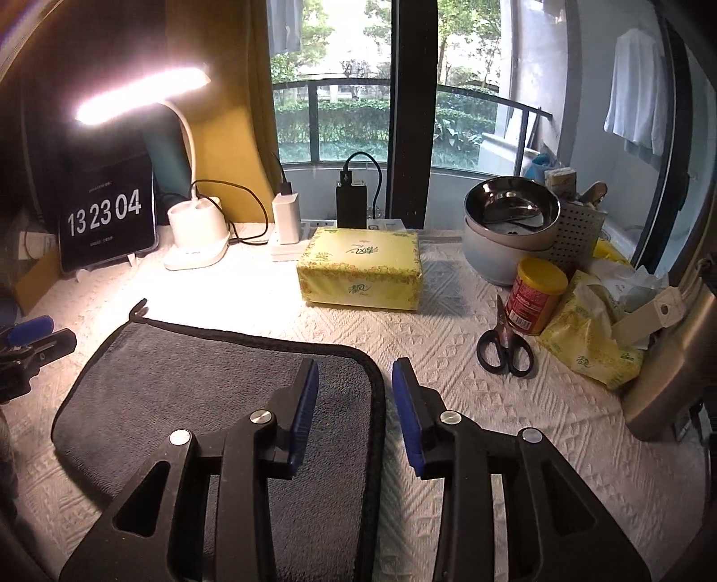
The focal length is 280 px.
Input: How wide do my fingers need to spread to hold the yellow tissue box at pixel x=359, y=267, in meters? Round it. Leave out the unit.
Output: 0.12
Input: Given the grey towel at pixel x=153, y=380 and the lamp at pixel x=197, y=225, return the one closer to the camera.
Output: grey towel
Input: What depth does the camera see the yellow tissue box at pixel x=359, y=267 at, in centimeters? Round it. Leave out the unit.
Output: 26
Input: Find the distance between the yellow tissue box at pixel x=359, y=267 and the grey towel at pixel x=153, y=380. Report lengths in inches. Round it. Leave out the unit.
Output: 9
